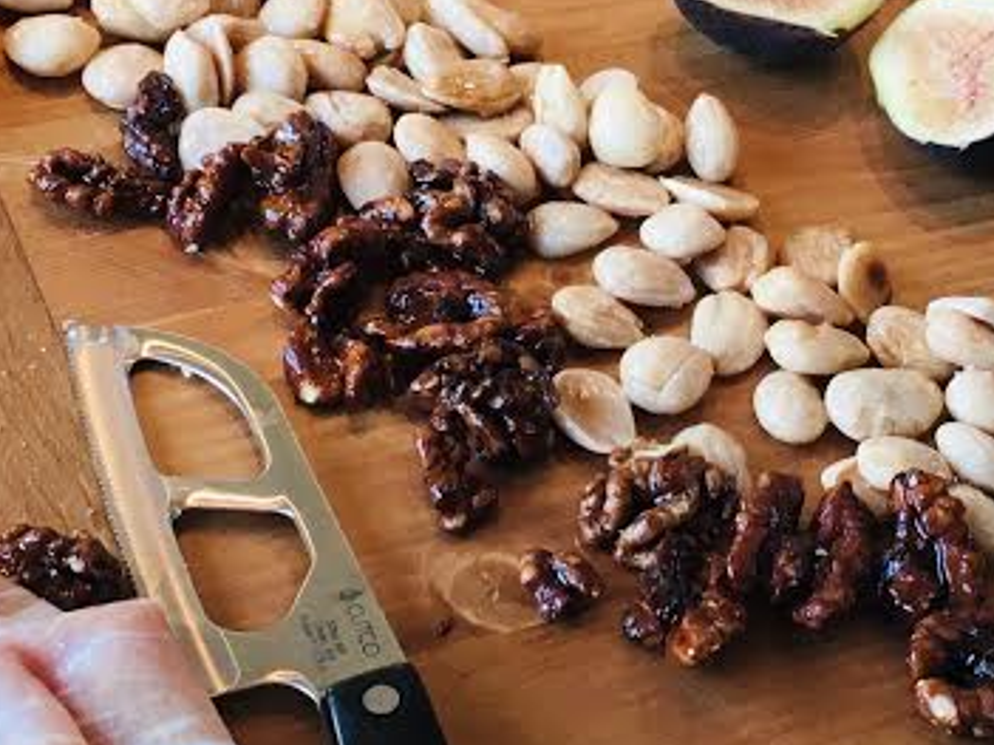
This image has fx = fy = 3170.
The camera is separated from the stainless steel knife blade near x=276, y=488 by 56.0 centimeters.
